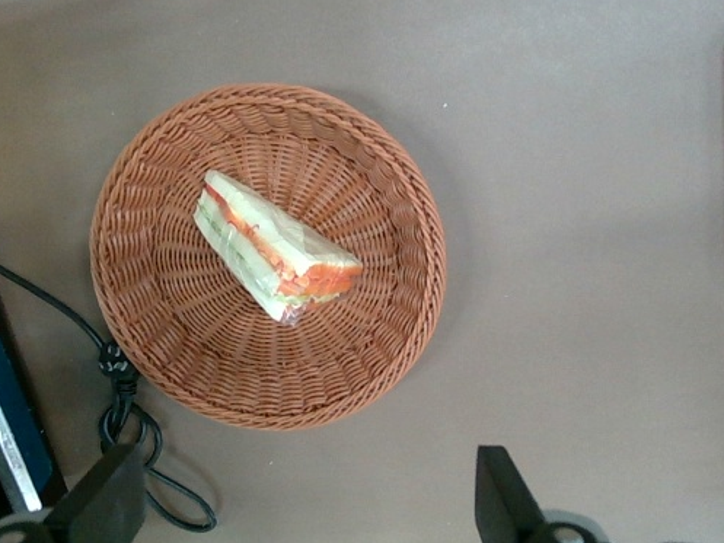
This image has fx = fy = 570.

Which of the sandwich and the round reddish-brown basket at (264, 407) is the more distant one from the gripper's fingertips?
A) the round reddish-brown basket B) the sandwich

A)

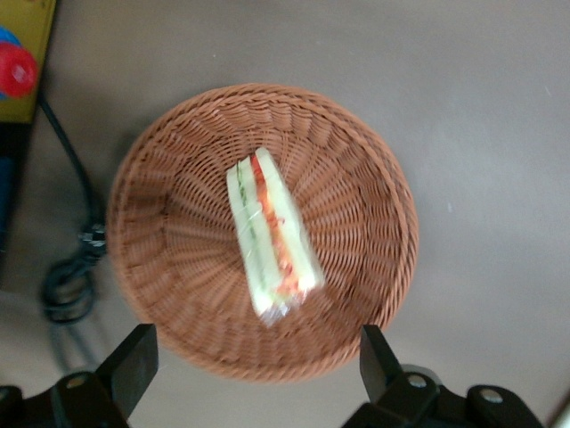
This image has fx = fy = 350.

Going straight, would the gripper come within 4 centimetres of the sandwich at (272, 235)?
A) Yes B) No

A)

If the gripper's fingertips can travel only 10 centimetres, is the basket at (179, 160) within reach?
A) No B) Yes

A)

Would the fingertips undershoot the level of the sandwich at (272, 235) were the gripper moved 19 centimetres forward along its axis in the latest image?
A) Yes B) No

B)

